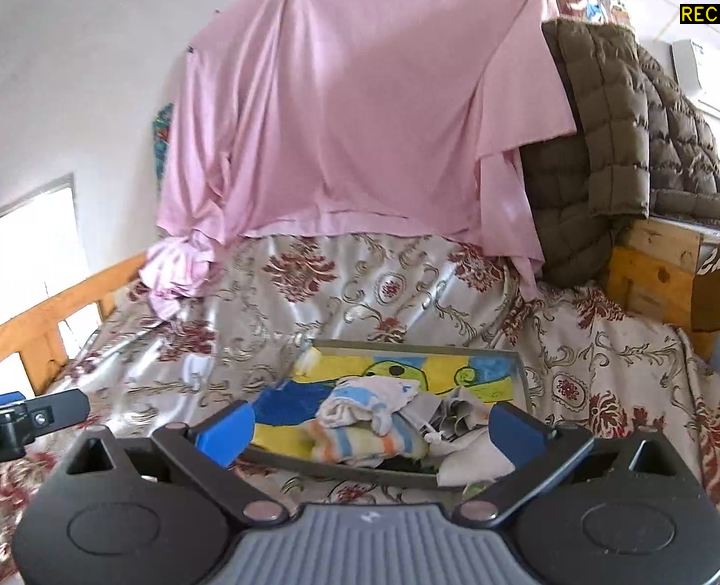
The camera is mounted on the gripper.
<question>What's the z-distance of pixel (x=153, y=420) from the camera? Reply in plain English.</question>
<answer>I'd say 0.419 metres.</answer>
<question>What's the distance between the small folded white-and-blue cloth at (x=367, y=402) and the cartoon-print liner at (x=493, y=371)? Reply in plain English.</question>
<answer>0.240 metres or so.</answer>
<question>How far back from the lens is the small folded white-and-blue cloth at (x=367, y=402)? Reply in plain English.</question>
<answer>The small folded white-and-blue cloth at (x=367, y=402) sits about 0.411 metres away.</answer>
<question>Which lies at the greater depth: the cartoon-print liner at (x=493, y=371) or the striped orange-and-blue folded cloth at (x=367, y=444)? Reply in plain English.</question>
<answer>Probably the cartoon-print liner.</answer>
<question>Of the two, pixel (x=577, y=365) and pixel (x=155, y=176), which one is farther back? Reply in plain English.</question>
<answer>Pixel (x=155, y=176) is farther.</answer>
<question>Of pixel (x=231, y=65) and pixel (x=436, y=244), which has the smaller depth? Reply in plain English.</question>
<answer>It looks like pixel (x=436, y=244) is nearer.</answer>
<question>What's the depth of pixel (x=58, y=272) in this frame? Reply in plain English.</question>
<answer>Looks like 1.321 metres.</answer>
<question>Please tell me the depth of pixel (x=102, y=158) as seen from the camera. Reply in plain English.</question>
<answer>Roughly 1.168 metres from the viewpoint.</answer>
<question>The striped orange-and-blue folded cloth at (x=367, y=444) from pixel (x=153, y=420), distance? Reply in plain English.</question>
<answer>0.293 metres or so.</answer>
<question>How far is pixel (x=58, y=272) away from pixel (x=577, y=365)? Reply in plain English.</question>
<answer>That's roughly 1.985 metres.</answer>
